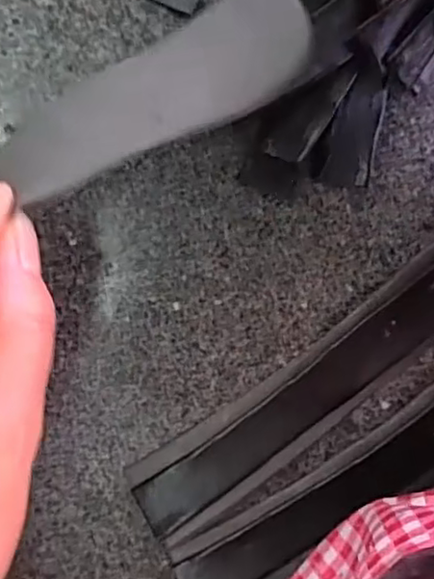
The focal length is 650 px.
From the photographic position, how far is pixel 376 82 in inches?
9.50

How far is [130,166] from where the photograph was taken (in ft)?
0.813

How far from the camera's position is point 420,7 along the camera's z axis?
0.758ft

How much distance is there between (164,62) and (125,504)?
0.564 ft

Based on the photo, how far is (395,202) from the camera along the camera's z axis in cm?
25.8

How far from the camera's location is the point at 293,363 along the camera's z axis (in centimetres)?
26.2

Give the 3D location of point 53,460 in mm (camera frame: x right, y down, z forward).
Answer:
(-65, 68, 261)

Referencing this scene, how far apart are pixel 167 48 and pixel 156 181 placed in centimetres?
5.9

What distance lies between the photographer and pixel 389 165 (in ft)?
0.838

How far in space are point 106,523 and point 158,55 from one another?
0.182 m

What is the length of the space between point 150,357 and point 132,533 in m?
0.073

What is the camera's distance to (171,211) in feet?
0.825

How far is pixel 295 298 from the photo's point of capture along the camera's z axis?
0.260 m

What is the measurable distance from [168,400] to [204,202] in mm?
80

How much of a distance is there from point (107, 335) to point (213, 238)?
0.056 metres

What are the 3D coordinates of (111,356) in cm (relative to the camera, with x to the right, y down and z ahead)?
(-4.2, 2.6, 25.8)

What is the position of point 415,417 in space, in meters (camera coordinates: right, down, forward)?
(0.080, 0.052, 0.264)

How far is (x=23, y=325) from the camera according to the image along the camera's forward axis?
18.0 cm
